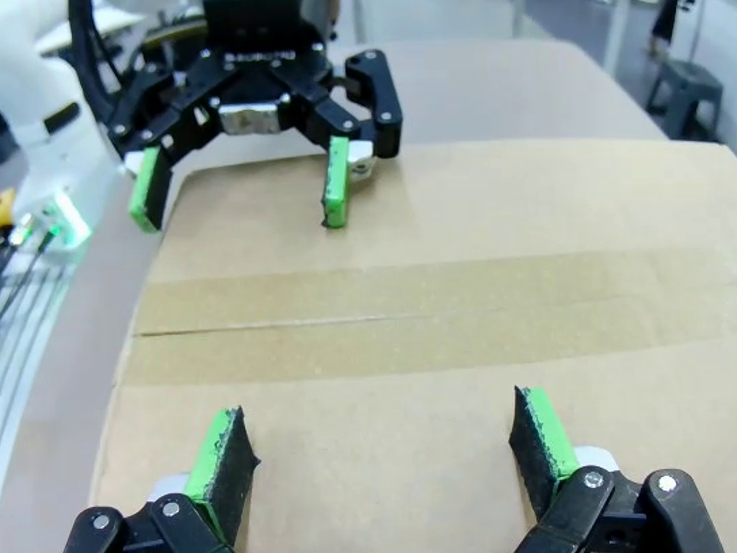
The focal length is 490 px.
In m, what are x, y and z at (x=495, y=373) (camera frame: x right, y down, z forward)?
(0.041, 0.031, 0.152)

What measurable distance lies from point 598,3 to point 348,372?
4522 mm

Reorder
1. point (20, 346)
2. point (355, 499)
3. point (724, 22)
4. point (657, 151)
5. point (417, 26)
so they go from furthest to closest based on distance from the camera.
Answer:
point (417, 26) → point (724, 22) → point (20, 346) → point (657, 151) → point (355, 499)

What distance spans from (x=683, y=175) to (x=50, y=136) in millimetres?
648

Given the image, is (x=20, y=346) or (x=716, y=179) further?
(x=20, y=346)

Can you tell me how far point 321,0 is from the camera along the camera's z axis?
0.251 metres

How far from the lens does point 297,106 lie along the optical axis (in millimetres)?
241

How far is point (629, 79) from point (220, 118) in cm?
290.4

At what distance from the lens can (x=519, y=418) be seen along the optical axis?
12.7 centimetres

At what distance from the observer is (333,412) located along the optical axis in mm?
146

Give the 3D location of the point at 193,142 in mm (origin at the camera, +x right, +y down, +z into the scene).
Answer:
(-94, -73, 249)

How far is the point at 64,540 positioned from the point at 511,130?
20.29 inches

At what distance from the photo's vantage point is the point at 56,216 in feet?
1.877

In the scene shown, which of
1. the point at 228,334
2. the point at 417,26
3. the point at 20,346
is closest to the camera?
the point at 228,334

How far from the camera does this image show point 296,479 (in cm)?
13.1

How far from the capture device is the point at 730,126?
1.743 metres

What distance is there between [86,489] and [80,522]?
21.1cm

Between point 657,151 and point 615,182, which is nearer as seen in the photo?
point 615,182

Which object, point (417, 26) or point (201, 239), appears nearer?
point (201, 239)

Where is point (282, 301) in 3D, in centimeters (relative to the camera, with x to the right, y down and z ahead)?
(-3.4, 1.0, 19.4)

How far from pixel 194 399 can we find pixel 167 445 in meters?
0.021

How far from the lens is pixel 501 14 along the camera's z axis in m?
3.073

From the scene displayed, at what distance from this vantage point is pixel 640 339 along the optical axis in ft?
0.510
